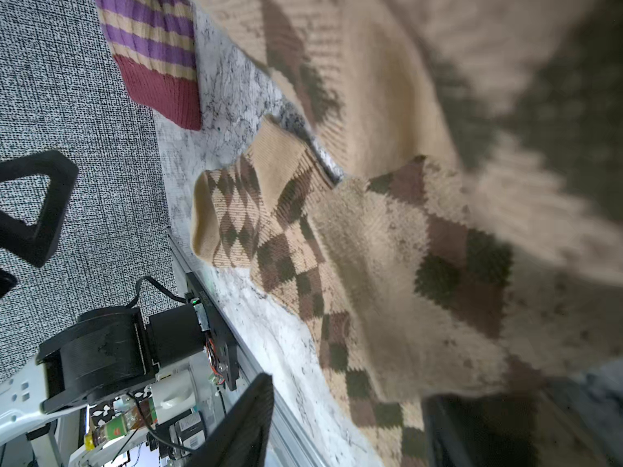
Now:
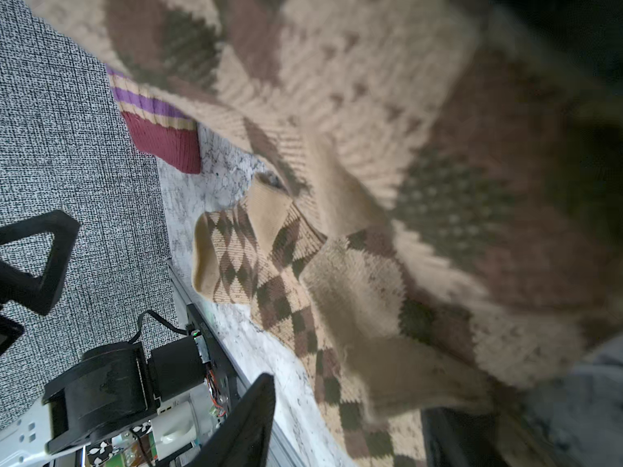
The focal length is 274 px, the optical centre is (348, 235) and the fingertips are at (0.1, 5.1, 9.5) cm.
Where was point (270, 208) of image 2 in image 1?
[279, 154]
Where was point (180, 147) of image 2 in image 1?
[178, 99]
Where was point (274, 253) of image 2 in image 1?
[279, 208]
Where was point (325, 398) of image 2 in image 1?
[330, 364]
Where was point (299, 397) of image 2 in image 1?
[303, 366]
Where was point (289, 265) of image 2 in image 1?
[296, 221]
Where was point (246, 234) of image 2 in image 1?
[249, 190]
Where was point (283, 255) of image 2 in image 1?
[289, 210]
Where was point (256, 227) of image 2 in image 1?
[262, 177]
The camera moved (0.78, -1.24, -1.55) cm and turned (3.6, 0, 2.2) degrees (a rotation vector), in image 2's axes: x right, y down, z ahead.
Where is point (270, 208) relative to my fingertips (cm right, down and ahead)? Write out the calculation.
In image 1: (279, 154)
Lens distortion: small, but non-square pixels can throw off triangulation
Estimated depth ~ 16.1 cm
Right of the camera = (x - centre x) * depth / focal length = (270 - 348) * 16.1 / 274 = -4.6 cm
Down from the camera = (y - centre y) * depth / focal length = (208 - 235) * 16.1 / 274 = -1.6 cm
From the fingertips = (right, down, depth) - fingertips = (-4.6, -1.6, 16.1) - (0.1, 5.1, 9.5) = (-4.7, -6.7, 6.6) cm
If I closed now, would that point be between the fingertips? no
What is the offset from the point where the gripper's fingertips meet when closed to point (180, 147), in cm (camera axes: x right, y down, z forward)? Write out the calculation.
In image 1: (178, 99)
Lens distortion: small, but non-square pixels can throw off triangulation
Estimated depth ~ 26.0 cm
Right of the camera ~ -15.9 cm
Down from the camera ~ -7.8 cm
From the fingertips = (right, down, depth) - fingertips = (-15.9, -7.8, 26.0) - (0.1, 5.1, 9.5) = (-16.0, -12.9, 16.5) cm
If I closed now, would that point be between the fingertips? no
